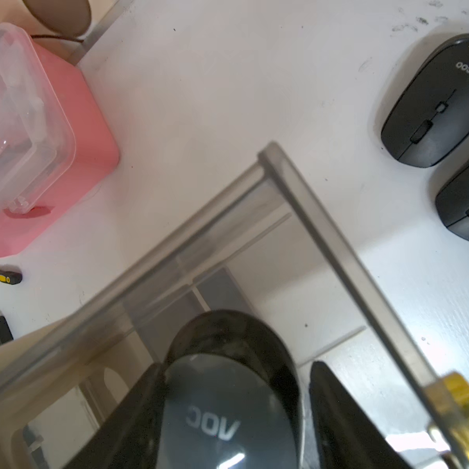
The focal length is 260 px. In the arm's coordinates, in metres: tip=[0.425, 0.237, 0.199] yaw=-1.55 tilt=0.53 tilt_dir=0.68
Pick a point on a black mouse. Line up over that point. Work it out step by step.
Black mouse: pixel (451, 93)
Spot straight below the gripper: (234, 381)
Gap right in the picture ≈ 0.114 m
Gap up in the picture ≈ 0.142 m
Picture right, in the arm's axes = (cos(yaw), sin(yaw)) = (cos(-1.55), sin(-1.55)) = (0.021, -1.000)
Picture up, in the arm's axes = (-sin(yaw), cos(yaw)) = (1.000, 0.021)
Move = gap right × picture right + gap up × picture up = 0.114 × (0.021, -1.000) + 0.142 × (1.000, 0.021) = (0.144, -0.111) m
New position = tip + move = (0.425, 0.237) + (0.144, -0.111) = (0.569, 0.126) m
Length of the move = √(0.144² + (-0.111)²) = 0.182 m
Already lined up (within 0.02 m)? 0.182 ≥ 0.02, so no
